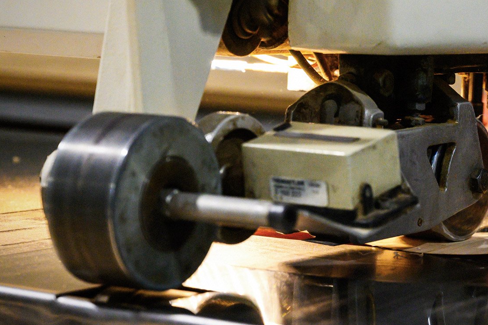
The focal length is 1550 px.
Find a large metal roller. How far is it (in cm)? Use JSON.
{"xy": [128, 198], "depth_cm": 76.1}
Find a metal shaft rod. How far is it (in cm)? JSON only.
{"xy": [229, 211], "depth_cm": 76.8}
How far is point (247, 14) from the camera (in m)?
0.90
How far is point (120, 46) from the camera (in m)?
0.83
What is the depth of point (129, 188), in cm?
76.1
